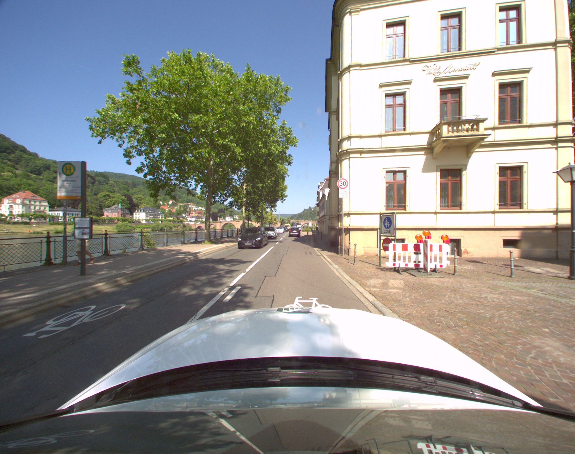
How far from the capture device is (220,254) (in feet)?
41.9

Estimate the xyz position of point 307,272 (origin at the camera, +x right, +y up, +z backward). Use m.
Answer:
(0.53, -1.58, -7.27)

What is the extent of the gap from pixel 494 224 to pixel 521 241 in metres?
1.42

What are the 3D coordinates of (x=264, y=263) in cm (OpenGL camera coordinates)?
(-113, -158, -909)

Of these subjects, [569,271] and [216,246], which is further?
[216,246]

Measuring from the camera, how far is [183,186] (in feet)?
65.9

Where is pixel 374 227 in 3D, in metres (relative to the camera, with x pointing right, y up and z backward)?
(4.44, -0.07, -11.47)

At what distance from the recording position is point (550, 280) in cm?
653

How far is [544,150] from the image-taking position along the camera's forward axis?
34.2 feet

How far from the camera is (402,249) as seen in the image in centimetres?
754

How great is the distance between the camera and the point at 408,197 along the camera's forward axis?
37.3 feet

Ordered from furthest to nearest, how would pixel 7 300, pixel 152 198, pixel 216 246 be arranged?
1. pixel 152 198
2. pixel 216 246
3. pixel 7 300

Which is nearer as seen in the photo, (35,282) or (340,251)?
(35,282)

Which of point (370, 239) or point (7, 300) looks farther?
point (370, 239)

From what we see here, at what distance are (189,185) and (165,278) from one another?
14189 millimetres

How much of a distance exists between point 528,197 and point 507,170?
1587 mm

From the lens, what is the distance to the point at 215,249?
44.2ft

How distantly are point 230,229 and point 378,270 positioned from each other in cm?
2710

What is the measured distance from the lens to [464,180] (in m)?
10.9

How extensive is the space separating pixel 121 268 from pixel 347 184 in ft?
34.9

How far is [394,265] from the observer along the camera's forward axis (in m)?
7.75

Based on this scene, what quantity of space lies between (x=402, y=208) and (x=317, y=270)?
265 inches

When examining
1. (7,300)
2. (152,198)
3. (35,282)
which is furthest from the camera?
(152,198)
